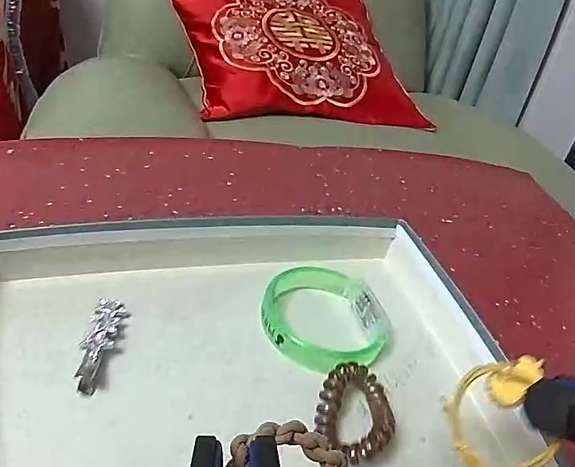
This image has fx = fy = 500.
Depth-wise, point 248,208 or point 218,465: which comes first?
point 218,465
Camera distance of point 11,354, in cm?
21.8
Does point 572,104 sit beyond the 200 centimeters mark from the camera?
nope
